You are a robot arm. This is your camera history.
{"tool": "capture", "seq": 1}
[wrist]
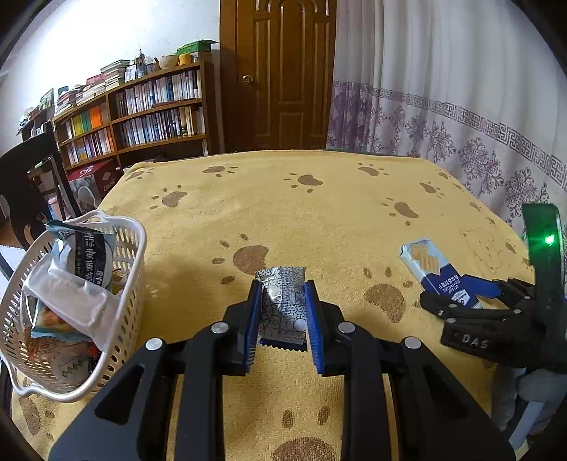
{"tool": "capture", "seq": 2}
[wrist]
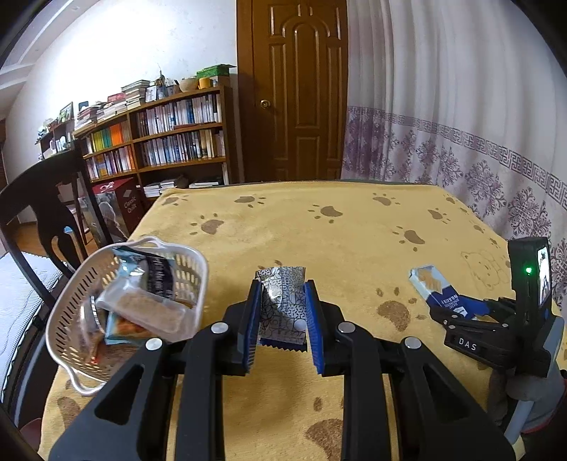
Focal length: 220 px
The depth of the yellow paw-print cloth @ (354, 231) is 36.2 cm.
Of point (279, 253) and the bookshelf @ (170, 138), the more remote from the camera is the bookshelf @ (170, 138).
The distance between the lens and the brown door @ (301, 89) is 136.7 cm.
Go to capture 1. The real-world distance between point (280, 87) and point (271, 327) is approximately 164.3 cm.
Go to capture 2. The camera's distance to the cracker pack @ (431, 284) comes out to 23.1 cm.
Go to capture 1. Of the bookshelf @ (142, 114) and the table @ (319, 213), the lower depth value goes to the table.
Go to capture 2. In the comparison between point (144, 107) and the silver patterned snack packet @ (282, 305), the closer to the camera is the silver patterned snack packet @ (282, 305).
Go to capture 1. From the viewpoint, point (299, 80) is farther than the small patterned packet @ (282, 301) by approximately 118.9 cm.
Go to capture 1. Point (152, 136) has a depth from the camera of 131.8 cm.
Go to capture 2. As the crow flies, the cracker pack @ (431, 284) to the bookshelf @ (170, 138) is 176.2 cm.
